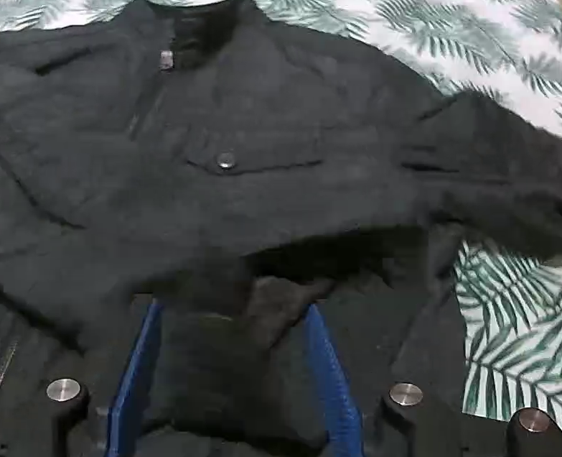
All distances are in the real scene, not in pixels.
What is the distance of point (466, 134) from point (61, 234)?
30.6 cm

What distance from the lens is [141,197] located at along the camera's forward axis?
0.298 metres

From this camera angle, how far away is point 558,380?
23.4cm

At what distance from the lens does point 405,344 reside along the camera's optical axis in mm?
223

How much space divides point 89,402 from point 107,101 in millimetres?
360

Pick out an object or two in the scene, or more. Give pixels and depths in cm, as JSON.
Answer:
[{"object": "jacket", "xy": [172, 148], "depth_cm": 34.3}]

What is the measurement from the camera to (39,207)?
11.17 inches

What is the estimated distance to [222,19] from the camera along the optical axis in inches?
16.76

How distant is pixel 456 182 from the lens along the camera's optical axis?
0.978ft

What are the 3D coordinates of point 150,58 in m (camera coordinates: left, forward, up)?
(0.133, 0.417, 0.175)

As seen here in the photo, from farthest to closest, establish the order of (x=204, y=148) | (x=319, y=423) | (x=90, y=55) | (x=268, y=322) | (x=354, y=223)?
(x=90, y=55), (x=204, y=148), (x=354, y=223), (x=268, y=322), (x=319, y=423)

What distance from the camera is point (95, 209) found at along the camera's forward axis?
0.282 meters

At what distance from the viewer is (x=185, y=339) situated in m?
0.215

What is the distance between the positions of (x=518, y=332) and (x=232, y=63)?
0.344 m

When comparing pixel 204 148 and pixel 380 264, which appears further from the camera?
pixel 204 148

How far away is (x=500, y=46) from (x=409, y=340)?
423 millimetres

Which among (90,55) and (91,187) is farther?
(90,55)

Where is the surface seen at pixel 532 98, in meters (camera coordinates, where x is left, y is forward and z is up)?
(-0.280, 0.413, 0.135)
